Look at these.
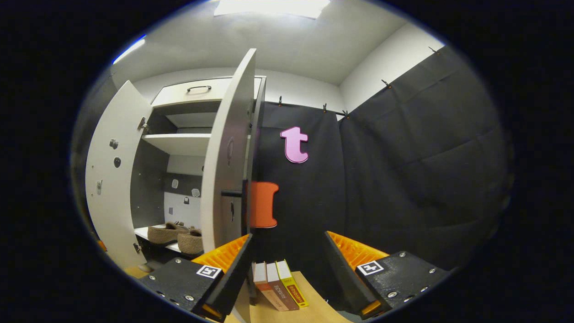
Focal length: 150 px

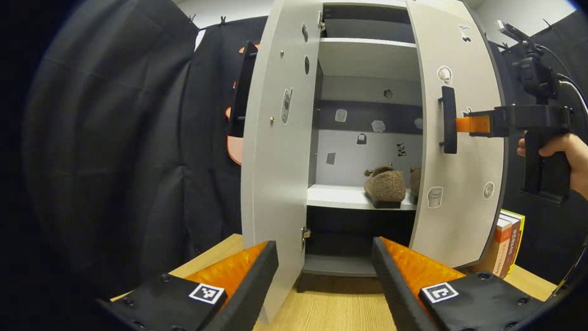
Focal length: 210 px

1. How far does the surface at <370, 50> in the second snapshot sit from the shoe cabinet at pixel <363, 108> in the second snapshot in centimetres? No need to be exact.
25
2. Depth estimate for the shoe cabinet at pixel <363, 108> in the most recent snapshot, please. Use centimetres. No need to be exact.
64
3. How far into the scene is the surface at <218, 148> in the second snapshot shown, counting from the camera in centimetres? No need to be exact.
101
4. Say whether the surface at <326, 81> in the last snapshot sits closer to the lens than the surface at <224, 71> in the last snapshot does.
Yes
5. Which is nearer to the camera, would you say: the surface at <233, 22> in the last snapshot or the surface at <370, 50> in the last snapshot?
surface at <370, 50> in the last snapshot
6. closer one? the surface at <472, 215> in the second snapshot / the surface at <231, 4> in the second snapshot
surface at <472, 215> in the second snapshot
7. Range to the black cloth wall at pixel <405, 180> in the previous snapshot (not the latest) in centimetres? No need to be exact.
54
